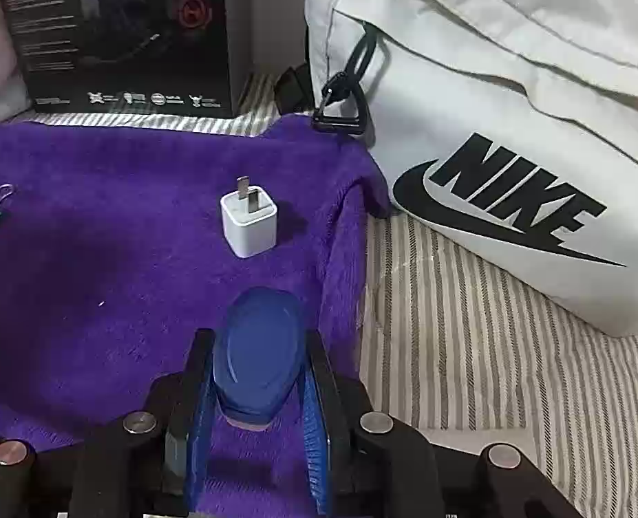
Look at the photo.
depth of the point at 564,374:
8 inches
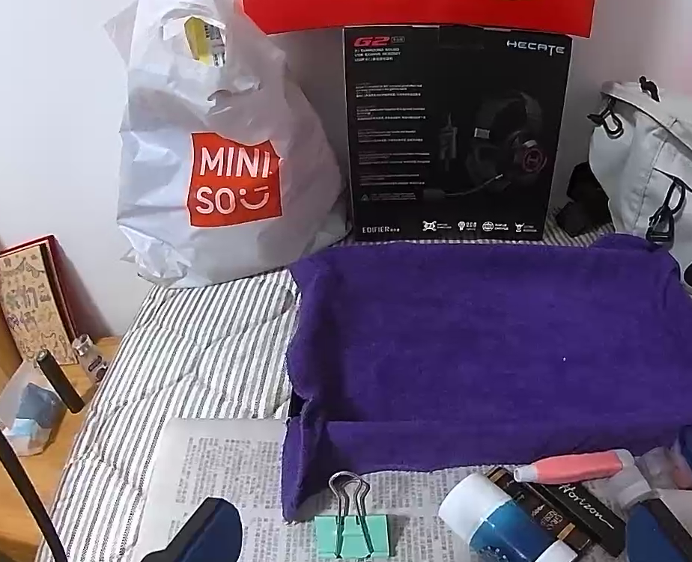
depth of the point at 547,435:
9 inches
